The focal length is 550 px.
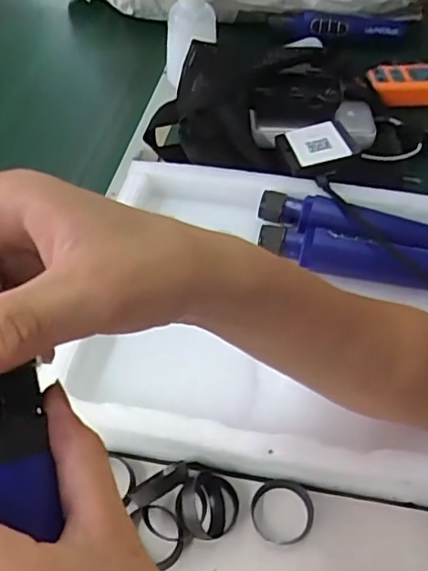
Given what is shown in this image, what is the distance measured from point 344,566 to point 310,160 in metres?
0.363

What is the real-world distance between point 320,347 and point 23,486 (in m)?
0.173

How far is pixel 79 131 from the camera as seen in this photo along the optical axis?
3.206 feet

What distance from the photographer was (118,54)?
0.894m

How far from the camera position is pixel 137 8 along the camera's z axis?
0.825 meters

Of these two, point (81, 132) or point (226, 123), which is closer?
point (226, 123)

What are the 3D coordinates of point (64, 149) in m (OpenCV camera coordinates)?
(-0.261, -0.236, 0.986)

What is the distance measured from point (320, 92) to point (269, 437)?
0.436m

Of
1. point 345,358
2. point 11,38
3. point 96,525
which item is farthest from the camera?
point 11,38

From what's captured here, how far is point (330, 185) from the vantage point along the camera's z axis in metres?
0.533

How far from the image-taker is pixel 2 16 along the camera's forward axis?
0.912 m

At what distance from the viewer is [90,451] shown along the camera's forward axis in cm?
18.7

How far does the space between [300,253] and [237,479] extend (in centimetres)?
20.2

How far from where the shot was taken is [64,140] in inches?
38.51

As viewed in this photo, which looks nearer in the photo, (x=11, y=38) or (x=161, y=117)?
(x=161, y=117)

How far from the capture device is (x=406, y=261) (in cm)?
48.3

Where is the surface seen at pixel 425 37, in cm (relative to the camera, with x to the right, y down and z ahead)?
(31.3, -36.4, 83.7)

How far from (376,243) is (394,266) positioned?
25mm

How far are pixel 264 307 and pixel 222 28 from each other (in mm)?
624

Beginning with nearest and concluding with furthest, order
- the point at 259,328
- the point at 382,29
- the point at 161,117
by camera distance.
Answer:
the point at 259,328
the point at 161,117
the point at 382,29

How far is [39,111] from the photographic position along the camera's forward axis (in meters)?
0.963

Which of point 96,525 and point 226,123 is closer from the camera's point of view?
point 96,525

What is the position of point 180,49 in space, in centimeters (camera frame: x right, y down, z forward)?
(-4.1, -29.0, 70.5)
